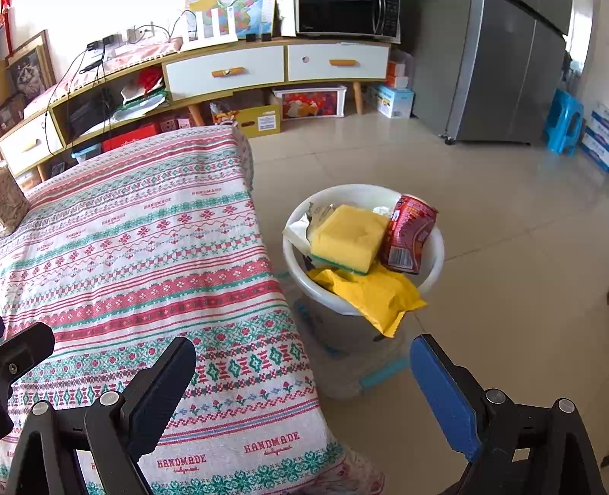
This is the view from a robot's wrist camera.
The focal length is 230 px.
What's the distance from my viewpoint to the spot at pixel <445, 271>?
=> 26.3 inches
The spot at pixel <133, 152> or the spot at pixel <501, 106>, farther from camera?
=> the spot at pixel <501, 106>
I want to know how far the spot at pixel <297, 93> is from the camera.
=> 42.7 inches
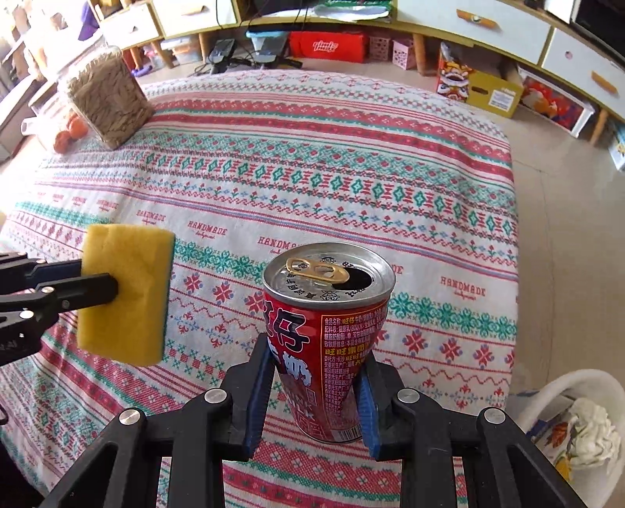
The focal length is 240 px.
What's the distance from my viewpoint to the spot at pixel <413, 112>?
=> 10.0 inches
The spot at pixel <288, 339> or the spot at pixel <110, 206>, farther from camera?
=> the spot at pixel <110, 206>
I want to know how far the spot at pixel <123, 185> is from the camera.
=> 9.6 inches
